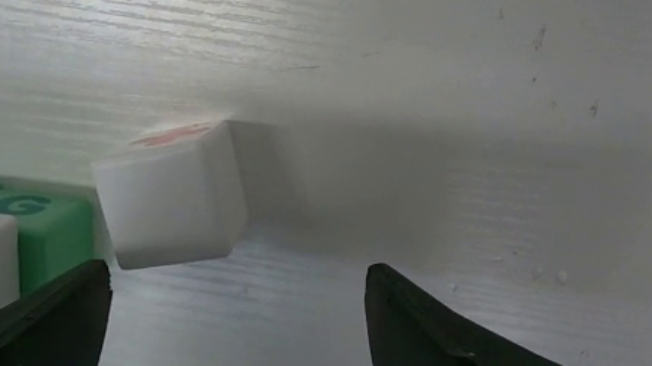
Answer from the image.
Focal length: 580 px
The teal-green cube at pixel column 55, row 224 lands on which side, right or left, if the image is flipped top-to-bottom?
left

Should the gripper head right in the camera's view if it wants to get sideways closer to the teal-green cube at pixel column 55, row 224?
no

